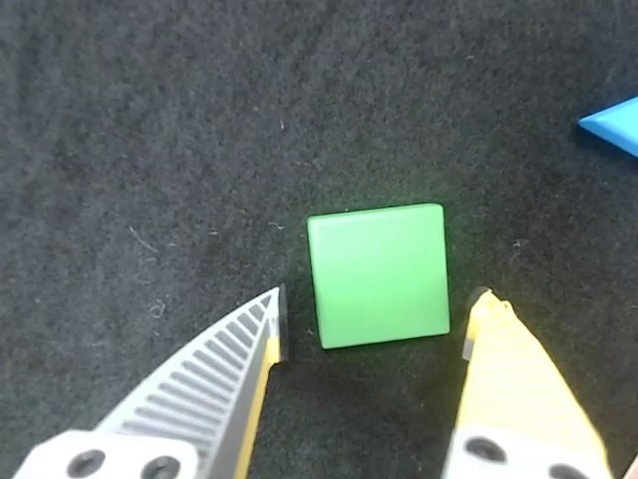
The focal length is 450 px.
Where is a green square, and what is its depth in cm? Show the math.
Position in the image: (379, 274)
Endpoints: (313, 283), (447, 268)
Apparent size = √((447 - 313)² + (283 - 268)²) = 135 px
True size ≈ 3.8 cm
Distance = focal length × true size / apparent size = 450 × 3.8 / 135 = 12.7 cm
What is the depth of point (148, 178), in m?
0.130
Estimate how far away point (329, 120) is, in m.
0.131
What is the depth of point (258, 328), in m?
0.109
